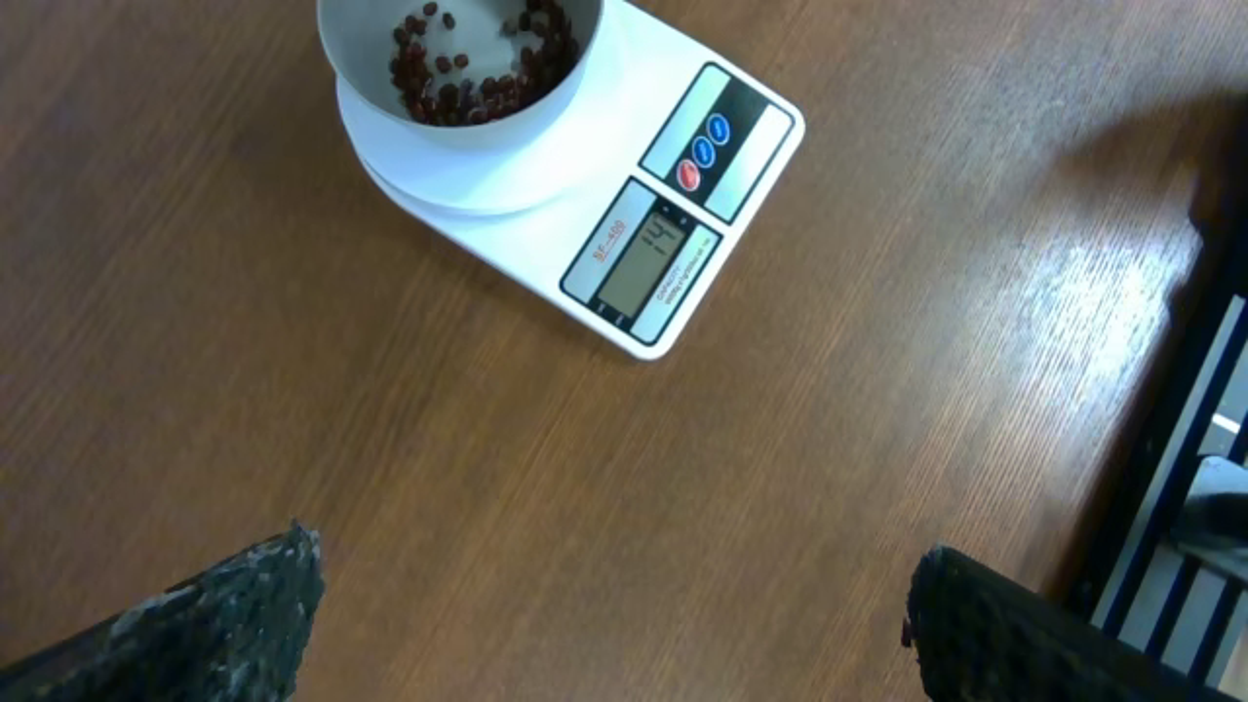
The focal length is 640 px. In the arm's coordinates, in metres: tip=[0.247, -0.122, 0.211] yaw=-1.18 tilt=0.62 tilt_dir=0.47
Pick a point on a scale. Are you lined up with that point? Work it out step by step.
Scale: at (673, 215)
Going straight down, the gripper lands at: (645, 490)
Offset right in the picture ≈ 0.013 m
Offset up in the picture ≈ 0.135 m
Picture right, in the arm's axes = (cos(yaw), sin(yaw)) = (cos(-1.18), sin(-1.18)) = (0.381, -0.925)
Picture up, in the arm's axes = (-sin(yaw), cos(yaw)) = (0.925, 0.381)
Move = offset right × picture right + offset up × picture up = 0.013 × (0.381, -0.925) + 0.135 × (0.925, 0.381) = (0.130, 0.039) m
Target = tip + move = (0.247, -0.122) + (0.130, 0.039) = (0.377, -0.083) m
Distance to move = √(0.130² + 0.039²) = 0.136 m
Lined up (within 0.02 m)? 0.136 ≥ 0.02, so no
